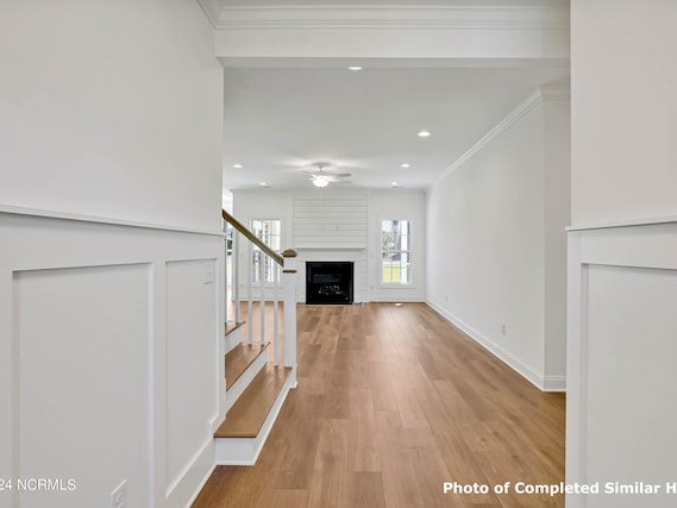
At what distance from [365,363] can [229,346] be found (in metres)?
1.51

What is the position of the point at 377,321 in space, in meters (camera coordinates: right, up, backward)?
(0.68, -1.16, -5.82)

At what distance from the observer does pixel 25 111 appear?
845mm

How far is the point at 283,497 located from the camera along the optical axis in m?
1.69

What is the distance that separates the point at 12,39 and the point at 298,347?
12.7 ft

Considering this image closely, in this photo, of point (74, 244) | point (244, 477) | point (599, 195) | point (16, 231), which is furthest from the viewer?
point (244, 477)

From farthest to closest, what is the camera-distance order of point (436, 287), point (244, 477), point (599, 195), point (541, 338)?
point (436, 287), point (541, 338), point (244, 477), point (599, 195)

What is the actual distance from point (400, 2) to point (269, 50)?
78 cm

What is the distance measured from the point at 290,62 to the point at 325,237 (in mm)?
5962

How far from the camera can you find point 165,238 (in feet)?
4.76

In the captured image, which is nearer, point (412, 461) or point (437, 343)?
point (412, 461)

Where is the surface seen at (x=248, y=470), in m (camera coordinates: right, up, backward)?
(-0.49, -1.19, -1.90)

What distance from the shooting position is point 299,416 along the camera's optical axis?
8.19 feet

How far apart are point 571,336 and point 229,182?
6.82 m

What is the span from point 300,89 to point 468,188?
9.87 feet

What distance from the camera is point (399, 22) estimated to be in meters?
1.96

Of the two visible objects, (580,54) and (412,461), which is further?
(412,461)

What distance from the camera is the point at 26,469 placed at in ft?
2.78

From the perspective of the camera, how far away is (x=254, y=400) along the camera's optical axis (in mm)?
2353

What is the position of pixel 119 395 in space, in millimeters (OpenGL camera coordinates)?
(-735, -477, -1181)

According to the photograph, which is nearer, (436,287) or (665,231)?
(665,231)

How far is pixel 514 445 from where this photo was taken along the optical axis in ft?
6.92

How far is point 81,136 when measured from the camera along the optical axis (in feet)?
3.32
